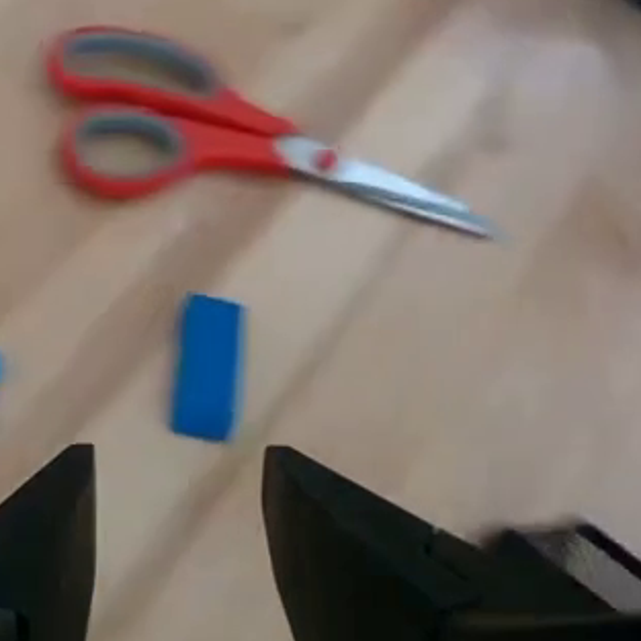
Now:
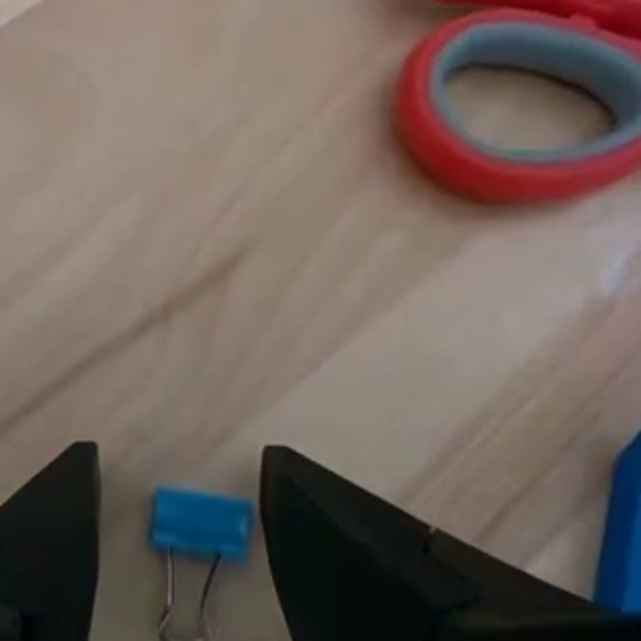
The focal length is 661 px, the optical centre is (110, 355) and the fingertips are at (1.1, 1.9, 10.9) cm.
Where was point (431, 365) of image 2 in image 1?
[91, 282]
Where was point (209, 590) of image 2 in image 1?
out of view
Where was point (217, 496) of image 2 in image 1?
out of view
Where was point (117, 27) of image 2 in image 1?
out of view
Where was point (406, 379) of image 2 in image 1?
[79, 290]
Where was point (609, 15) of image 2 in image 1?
[154, 104]
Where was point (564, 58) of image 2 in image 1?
[139, 126]
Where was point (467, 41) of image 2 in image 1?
[91, 122]
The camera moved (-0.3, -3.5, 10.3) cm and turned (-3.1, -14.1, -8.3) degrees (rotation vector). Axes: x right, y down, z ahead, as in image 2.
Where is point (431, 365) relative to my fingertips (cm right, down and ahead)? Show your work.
In image 1: (91, 282)
Lens distortion: small
Without the rotation = (91, 282) rotated by (3.1, 14.1, 8.3) degrees = (270, 253)
Parallax in x = 270 - 431 = -161 px
Pixels from centre = 270 - 110 = 160 px
Depth = (focal length * move right - pixels from centre * move ahead) / parallax = (661 * (-0.3) - 160 * 10.3) / (-161) = (-198.3 - 1648) / (-161) = -1846.3 / (-161) = 11.5 cm
Right of the camera = (x - centre x) * depth / focal length = (431 - 110) * 11.5 / 661 = 5.6 cm
Down from the camera = (y - centre y) * depth / focal length = (365 - 355) * 11.5 / 661 = 0.2 cm
Offset = (right, down, depth) - fingertips = (5.6, 0.2, 11.5) - (1.1, 1.9, 10.9) = (4.5, -1.7, 0.6) cm
Between the fingers? maybe
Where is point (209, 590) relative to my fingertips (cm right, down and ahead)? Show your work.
In image 1: out of view, so can't triangulate
Depth: about 10.2 cm
Right of the camera = (x - centre x) * depth / focal length = (209 - 110) * 10.2 / 661 = 1.5 cm
Down from the camera = (y - centre y) * depth / focal length = (590 - 355) * 10.2 / 661 = 3.6 cm
Offset = (right, down, depth) - fingertips = (1.5, 3.6, 10.2) - (1.1, 1.9, 10.9) = (0.4, 1.7, -0.7) cm
Between the fingers? maybe
